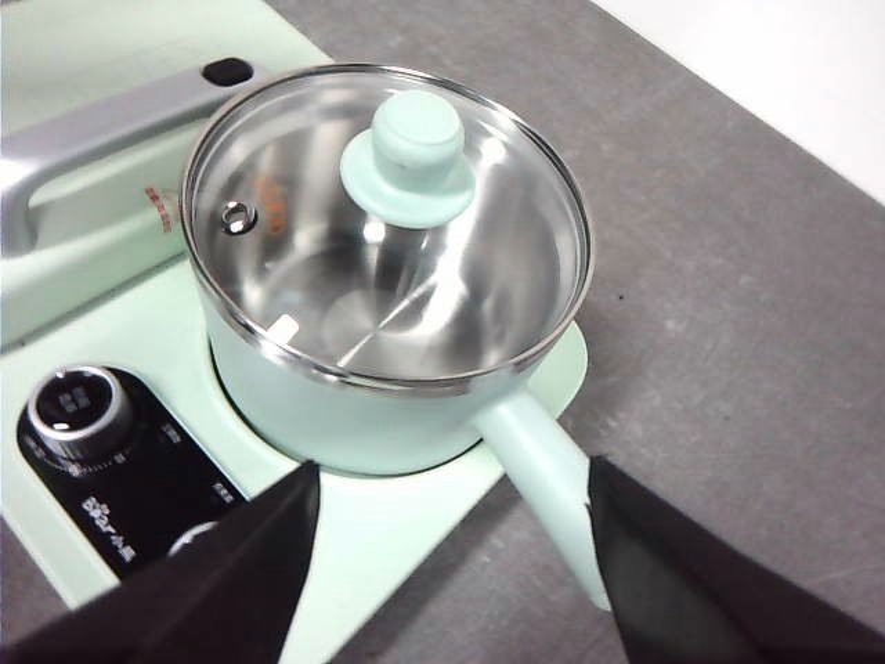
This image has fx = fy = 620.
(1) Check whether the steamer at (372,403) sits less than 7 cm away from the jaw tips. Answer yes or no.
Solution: No.
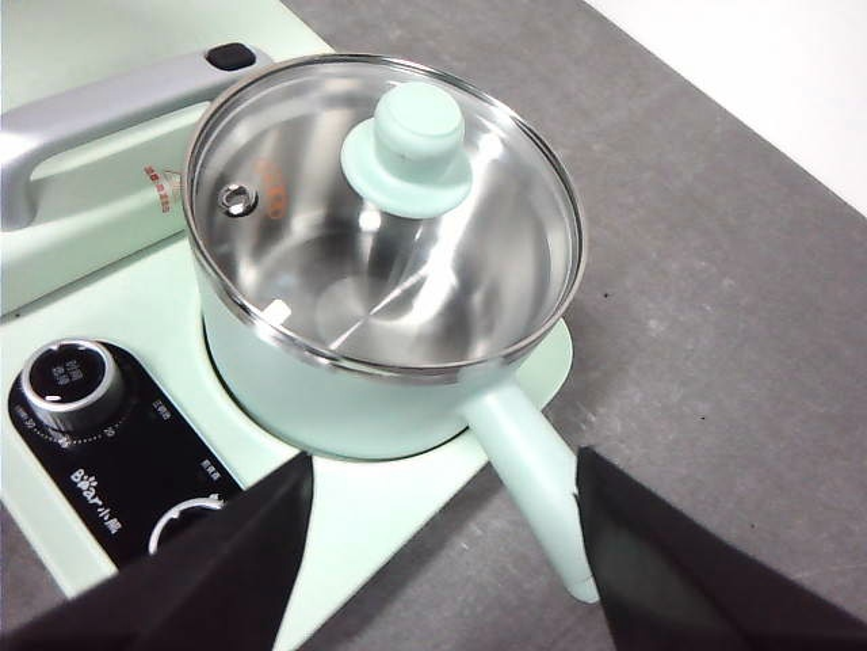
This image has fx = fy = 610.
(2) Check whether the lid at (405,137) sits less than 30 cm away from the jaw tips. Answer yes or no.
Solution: Yes.
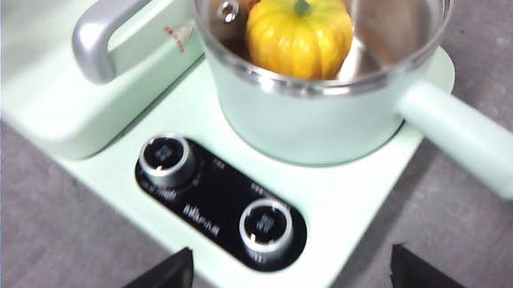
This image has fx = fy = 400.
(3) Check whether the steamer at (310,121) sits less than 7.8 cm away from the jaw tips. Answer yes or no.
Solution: No.
